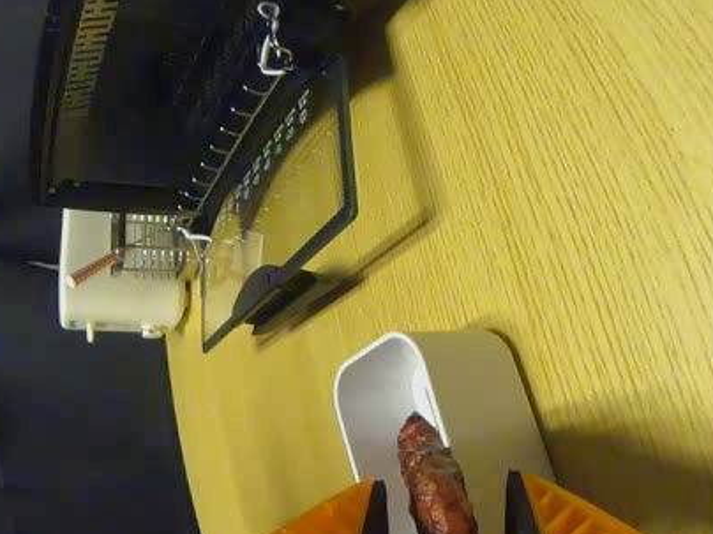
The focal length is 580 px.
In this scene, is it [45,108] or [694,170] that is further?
[45,108]

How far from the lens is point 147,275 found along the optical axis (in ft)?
2.197

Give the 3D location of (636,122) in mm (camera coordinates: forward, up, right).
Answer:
(166, 55, 93)

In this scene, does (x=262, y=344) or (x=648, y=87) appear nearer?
(x=648, y=87)

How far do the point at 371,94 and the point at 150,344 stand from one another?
91.3 centimetres

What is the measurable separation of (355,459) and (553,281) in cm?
12.7

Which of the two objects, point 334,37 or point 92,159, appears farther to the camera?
point 92,159

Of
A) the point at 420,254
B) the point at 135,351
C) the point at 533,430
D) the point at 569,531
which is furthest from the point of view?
the point at 135,351

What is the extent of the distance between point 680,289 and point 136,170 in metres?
0.402

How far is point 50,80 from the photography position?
0.286 meters

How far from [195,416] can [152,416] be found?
36.9 centimetres

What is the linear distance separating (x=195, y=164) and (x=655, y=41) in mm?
350

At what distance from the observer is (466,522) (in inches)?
4.99

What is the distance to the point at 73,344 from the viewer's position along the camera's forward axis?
98.9 centimetres

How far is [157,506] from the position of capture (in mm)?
914

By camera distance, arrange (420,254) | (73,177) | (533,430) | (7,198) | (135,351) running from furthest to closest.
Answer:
1. (135,351)
2. (7,198)
3. (73,177)
4. (420,254)
5. (533,430)

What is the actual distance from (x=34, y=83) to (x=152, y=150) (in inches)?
6.11

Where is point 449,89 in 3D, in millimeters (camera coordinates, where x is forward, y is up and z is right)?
(254, 97, 43)

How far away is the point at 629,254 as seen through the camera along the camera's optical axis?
6.70 inches

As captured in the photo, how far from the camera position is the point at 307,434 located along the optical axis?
391mm

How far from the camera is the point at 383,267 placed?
0.303 m

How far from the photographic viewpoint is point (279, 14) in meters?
0.279

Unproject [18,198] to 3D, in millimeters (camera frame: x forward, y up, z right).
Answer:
(749, 112, -527)
